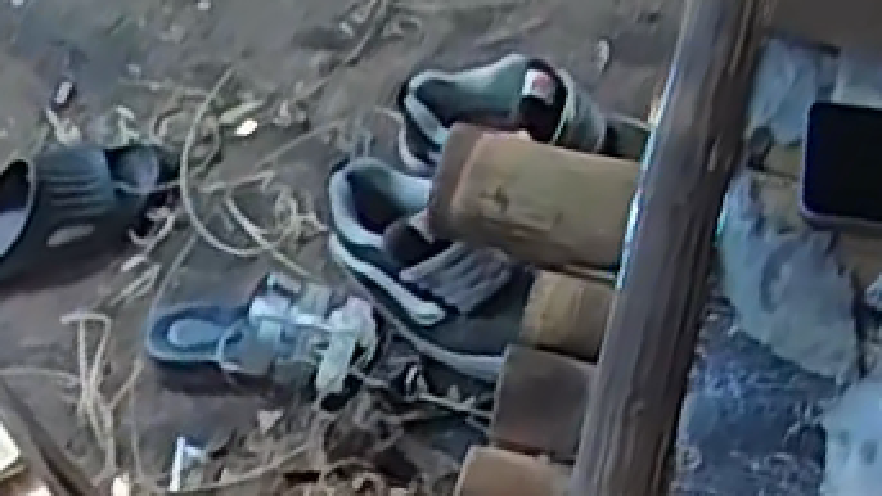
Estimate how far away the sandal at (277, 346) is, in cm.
132.2
